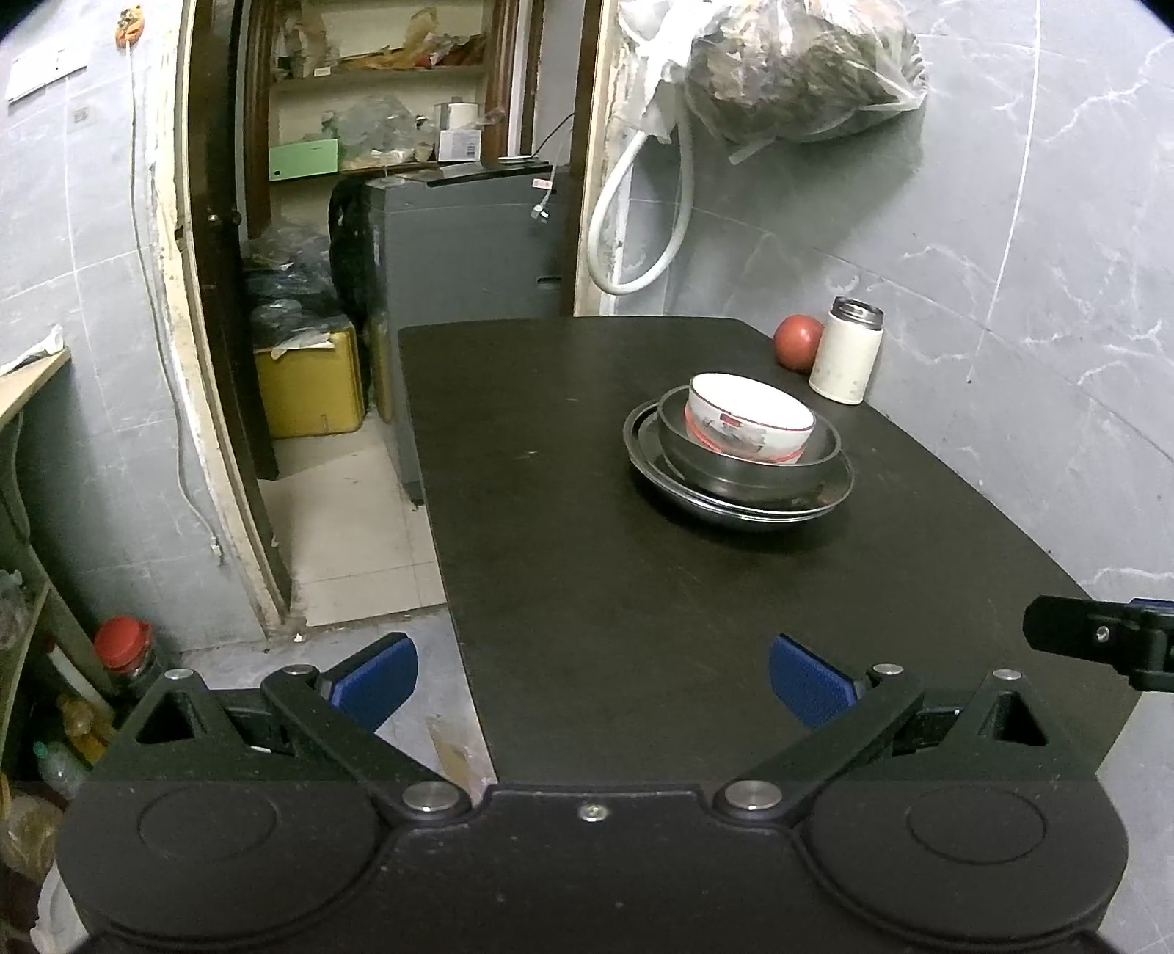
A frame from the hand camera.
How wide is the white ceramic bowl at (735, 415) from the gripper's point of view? 3.2 inches
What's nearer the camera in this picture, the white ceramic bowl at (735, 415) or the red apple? the white ceramic bowl
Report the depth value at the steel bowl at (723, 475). 12.8 inches
